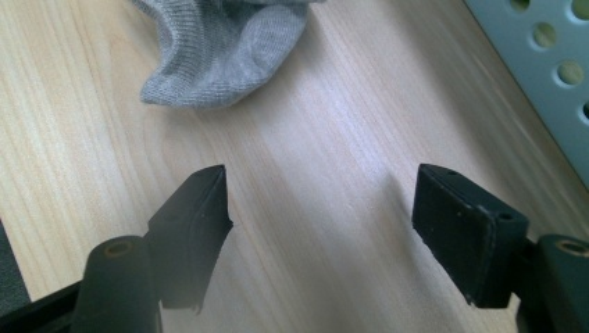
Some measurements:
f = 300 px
Is the sock at 222,47 more distant from the camera than 0.1 m? Answer yes or no.
yes

Is point 28,24 nearer the camera than the basket wall at 549,77 is? Answer yes or no.
no

Camera distance of point 542,136 in meters?
approx. 0.12 m

how far is the basket wall at 549,77 from the sock at 222,47 in real life
Answer in meters.
approx. 0.12 m

Give me the direct distance from point 24,181 to point 28,24. Answer in meters.
approx. 0.07 m

What depth does the camera see point 493,151 at in meters?
approx. 0.12 m

What's the distance to point 114,15 from the camera position in meters?
approx. 0.13 m

